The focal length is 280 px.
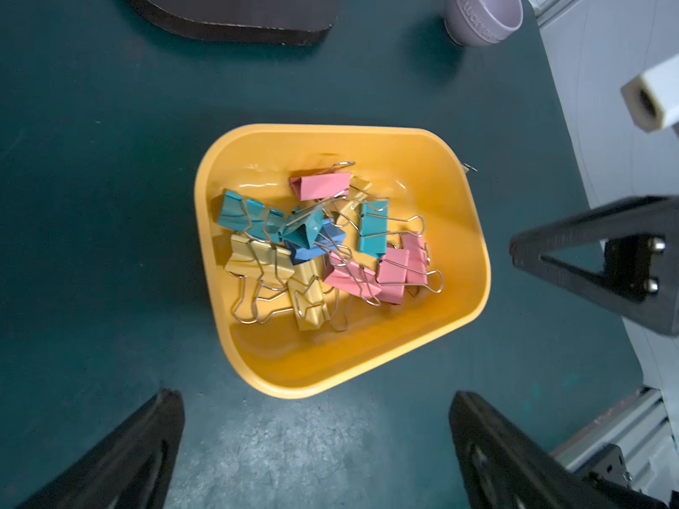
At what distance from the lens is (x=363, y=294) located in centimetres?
25.9

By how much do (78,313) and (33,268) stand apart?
0.118ft

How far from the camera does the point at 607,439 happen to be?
0.423m

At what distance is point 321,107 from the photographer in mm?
285

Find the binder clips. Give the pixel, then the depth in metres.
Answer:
(310,247), 0.218 metres

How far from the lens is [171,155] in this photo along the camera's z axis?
208 mm

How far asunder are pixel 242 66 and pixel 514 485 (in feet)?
0.999

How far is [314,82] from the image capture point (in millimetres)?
286

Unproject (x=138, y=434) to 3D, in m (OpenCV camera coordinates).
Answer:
(-0.054, 0.045, 0.073)

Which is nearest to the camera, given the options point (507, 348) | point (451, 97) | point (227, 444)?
point (227, 444)

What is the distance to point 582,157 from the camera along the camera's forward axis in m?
0.573

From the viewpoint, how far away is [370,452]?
0.824 ft

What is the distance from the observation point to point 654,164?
1.650ft

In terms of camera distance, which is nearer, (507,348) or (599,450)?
(507,348)

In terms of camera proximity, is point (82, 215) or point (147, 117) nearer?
point (82, 215)

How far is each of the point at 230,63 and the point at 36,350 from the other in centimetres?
24.4

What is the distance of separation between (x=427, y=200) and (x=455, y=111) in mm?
166

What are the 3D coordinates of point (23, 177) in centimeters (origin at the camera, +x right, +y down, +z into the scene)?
(-19.9, -4.6, 16.3)
